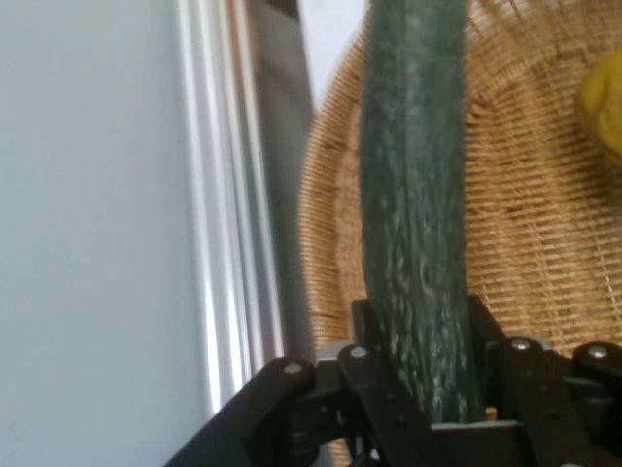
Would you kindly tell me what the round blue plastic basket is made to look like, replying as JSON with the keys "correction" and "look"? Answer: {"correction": "The basket is not blue plastic; it is tan.", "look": "woven wicker"}
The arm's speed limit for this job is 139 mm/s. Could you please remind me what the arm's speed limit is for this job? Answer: It is 139 mm/s.
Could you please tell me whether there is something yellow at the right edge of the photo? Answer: Yes, part of a yellow object is visible at the right edge.
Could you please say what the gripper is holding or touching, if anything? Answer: The gripper is holding a long, dark green cucumber.
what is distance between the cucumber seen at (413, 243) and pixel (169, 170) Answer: 19.1 inches.
